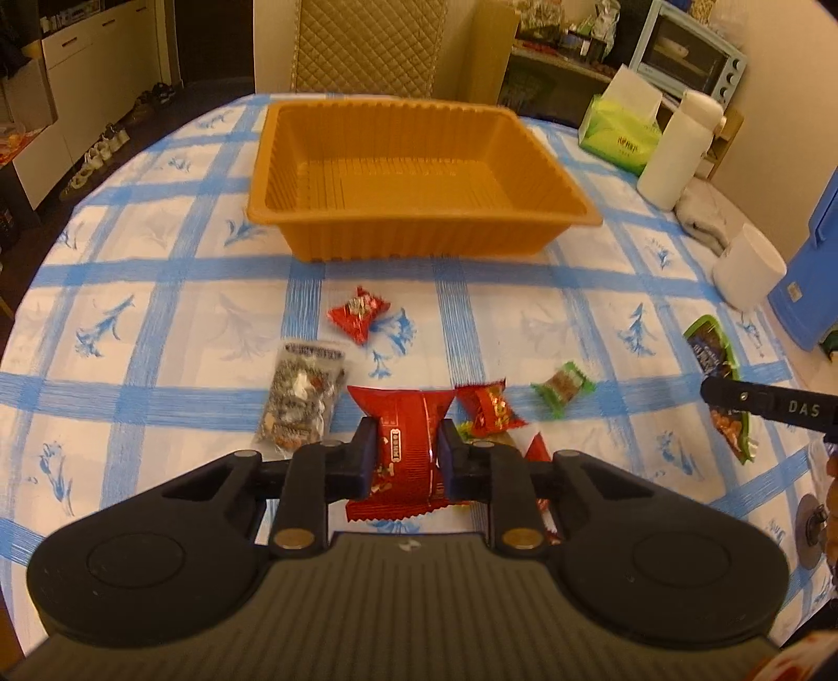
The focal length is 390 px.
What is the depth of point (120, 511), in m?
0.056
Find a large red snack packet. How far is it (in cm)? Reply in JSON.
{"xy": [406, 435], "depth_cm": 13.6}
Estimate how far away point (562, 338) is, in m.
0.294
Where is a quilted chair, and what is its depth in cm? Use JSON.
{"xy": [366, 47], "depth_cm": 90.6}
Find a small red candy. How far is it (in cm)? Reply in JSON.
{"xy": [359, 314], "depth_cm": 26.1}
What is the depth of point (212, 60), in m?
2.179
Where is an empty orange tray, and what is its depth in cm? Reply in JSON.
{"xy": [419, 230], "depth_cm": 28.1}
